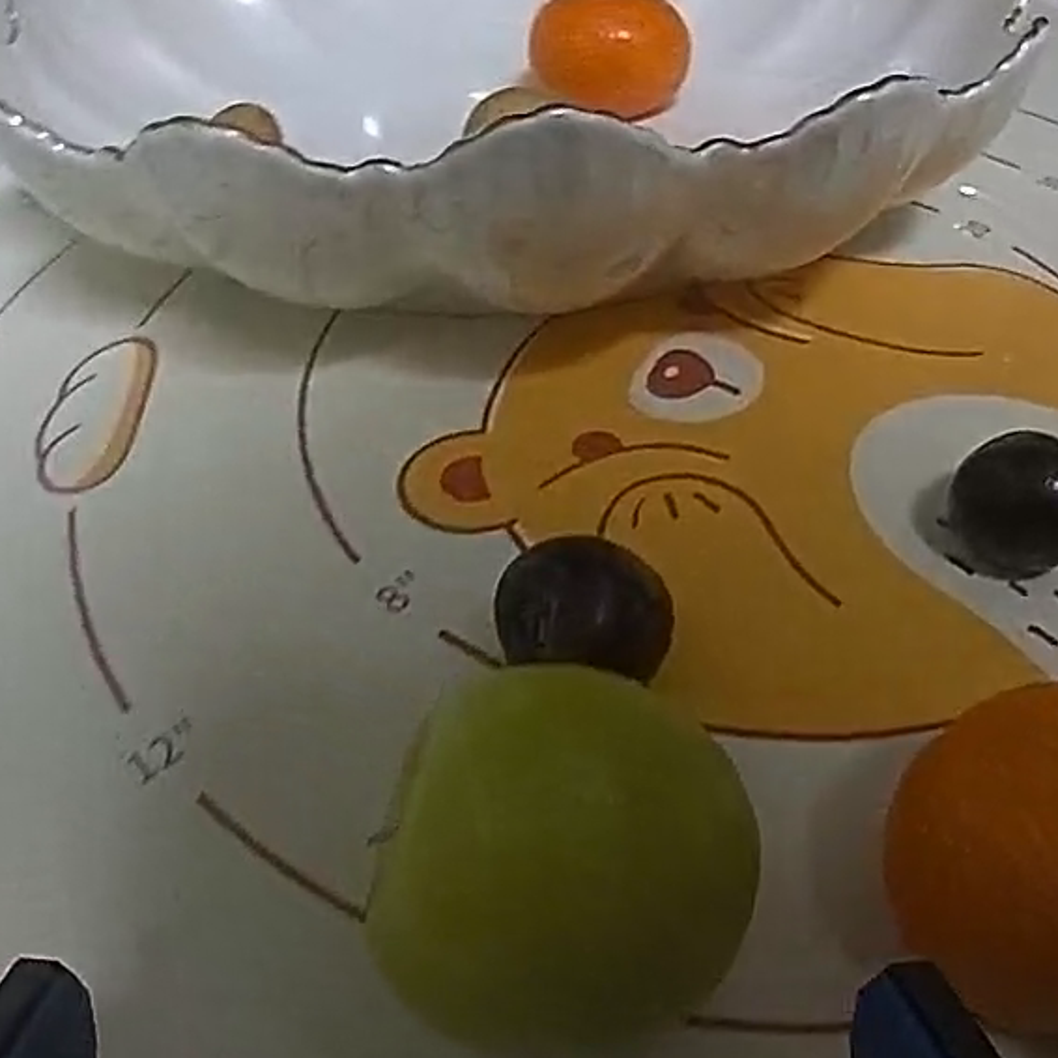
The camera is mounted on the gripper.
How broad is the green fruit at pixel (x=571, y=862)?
0.043 meters.
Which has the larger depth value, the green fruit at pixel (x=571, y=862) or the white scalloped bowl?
The white scalloped bowl.
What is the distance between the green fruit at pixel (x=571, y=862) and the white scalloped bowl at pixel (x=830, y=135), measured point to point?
0.139 meters.
